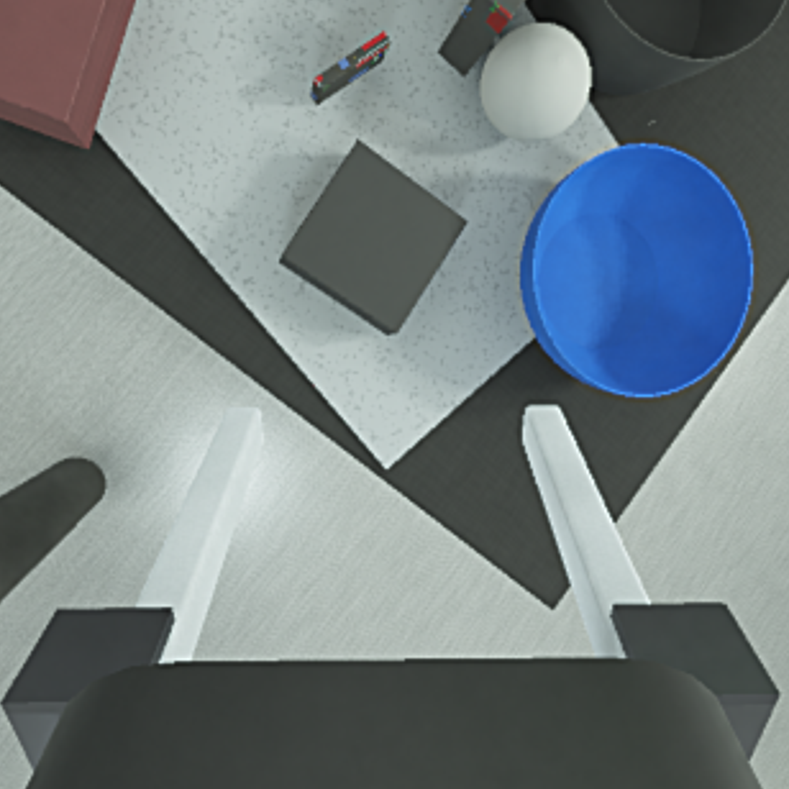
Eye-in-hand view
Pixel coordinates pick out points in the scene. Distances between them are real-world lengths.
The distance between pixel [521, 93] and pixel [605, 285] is 14.5 cm.
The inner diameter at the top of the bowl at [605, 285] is 15.1 cm.
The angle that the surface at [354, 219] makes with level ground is 0°.
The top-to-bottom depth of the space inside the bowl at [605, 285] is 5.4 cm.
